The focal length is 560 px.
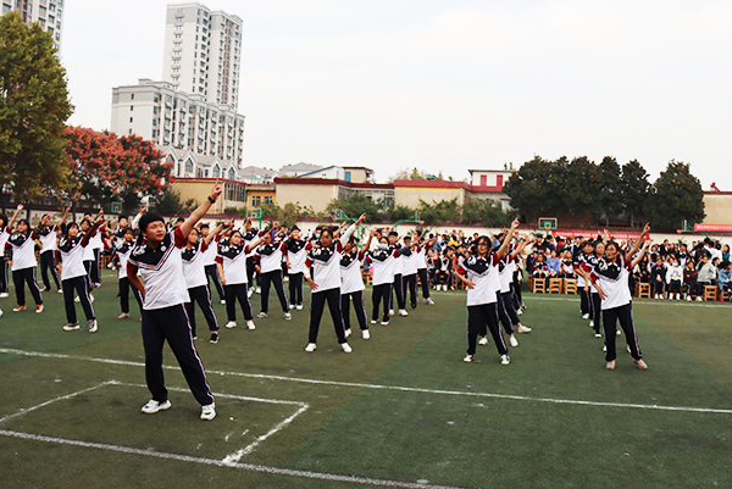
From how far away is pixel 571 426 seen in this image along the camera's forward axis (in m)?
5.57

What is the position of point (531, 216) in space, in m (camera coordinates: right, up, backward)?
(13.31, 2.26, -44.84)

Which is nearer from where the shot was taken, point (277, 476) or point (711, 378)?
point (277, 476)

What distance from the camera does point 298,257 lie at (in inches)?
531

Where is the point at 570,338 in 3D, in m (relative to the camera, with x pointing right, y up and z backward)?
(3.94, -1.81, -10.74)

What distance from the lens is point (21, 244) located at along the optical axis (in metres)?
11.6

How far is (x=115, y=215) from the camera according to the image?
50.9 meters

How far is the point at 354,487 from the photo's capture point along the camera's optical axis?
4.15 m

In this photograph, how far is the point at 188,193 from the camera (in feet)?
185

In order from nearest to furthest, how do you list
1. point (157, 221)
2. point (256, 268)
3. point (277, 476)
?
point (277, 476) < point (157, 221) < point (256, 268)

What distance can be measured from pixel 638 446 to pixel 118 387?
5595 millimetres

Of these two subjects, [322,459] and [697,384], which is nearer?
[322,459]

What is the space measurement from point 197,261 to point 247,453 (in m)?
5.53

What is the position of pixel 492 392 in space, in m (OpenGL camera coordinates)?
(1.54, -1.79, -6.80)

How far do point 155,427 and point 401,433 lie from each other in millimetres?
2323

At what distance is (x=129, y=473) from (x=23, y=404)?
7.70ft

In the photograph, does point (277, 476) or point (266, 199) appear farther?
point (266, 199)

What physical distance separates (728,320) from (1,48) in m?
33.7

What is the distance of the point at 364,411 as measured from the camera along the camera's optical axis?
592 centimetres

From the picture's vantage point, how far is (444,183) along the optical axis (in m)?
46.0

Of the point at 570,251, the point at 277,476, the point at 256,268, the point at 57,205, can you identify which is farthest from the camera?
the point at 57,205

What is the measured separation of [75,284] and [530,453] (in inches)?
340

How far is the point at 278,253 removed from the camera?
12.5m
